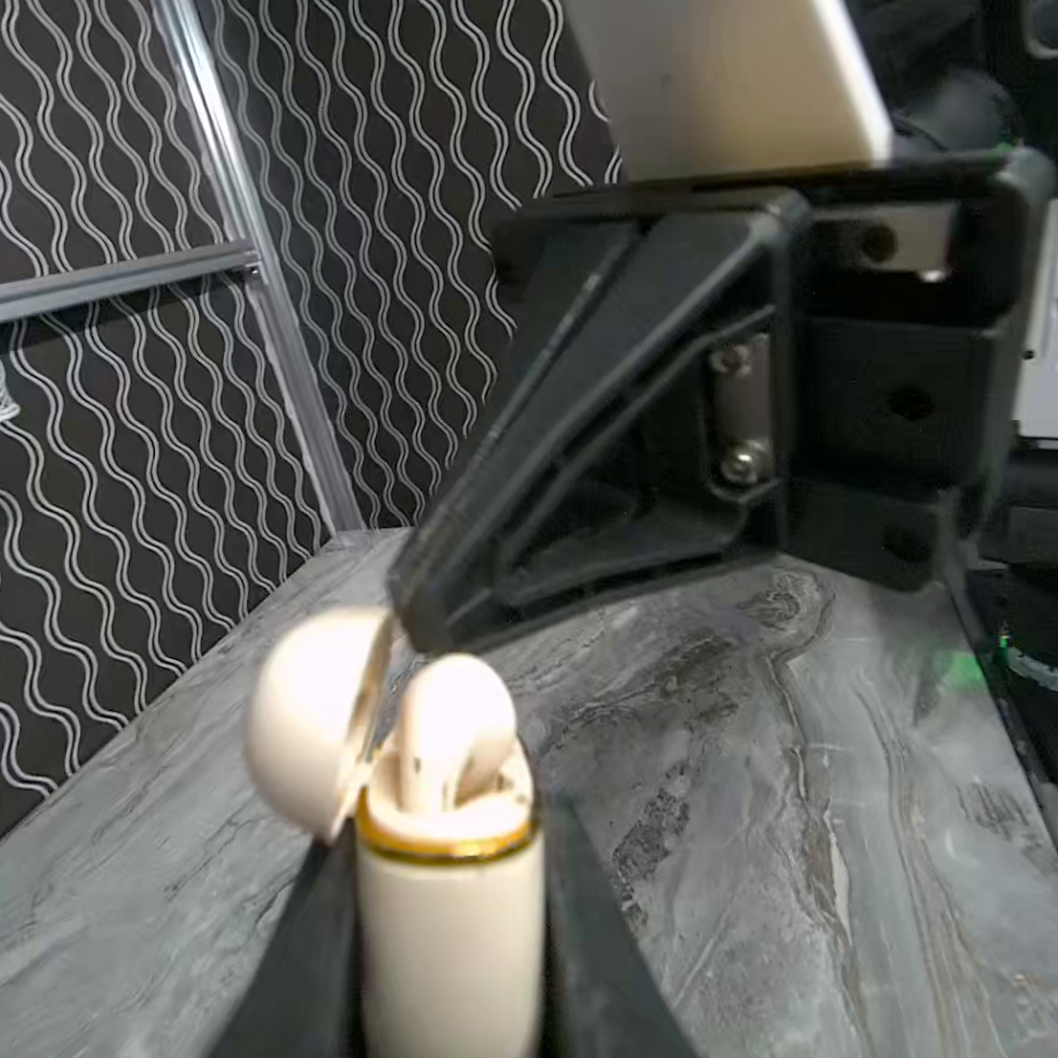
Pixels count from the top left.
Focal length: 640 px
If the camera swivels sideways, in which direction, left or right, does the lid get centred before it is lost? left
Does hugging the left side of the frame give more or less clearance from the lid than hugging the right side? less
